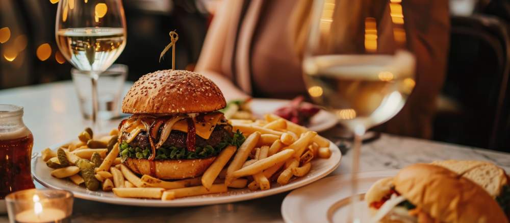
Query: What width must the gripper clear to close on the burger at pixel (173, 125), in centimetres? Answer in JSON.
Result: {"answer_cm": 11.5}
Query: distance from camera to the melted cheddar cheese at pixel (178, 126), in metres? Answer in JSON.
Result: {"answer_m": 0.769}
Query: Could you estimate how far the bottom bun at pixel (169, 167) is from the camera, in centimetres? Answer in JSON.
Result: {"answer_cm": 75.9}
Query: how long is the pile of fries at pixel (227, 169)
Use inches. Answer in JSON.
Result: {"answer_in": 11.2}
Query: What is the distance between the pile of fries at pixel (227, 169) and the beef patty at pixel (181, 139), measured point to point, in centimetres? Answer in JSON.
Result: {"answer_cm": 5.7}
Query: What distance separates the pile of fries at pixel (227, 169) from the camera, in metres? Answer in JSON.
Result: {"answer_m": 0.759}
